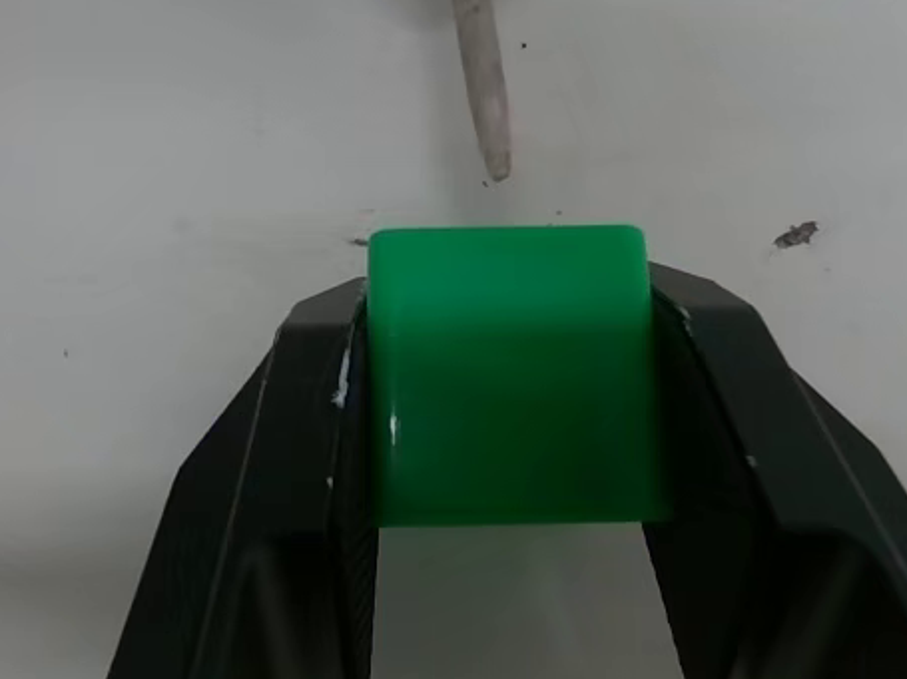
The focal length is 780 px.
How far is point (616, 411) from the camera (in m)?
0.072
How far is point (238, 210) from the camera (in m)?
0.103
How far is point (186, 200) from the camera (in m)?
0.104
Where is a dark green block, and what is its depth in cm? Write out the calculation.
Position in the image: (509, 369)
Edges: (512, 227), (522, 522)
Apparent size = sqrt((522 - 512)^2 + (522 - 227)^2) = 295 px
Actual size: about 2.8 cm
Distance = focal length * actual size / apparent size = 780 * 2.8 / 295 = 7.4 cm
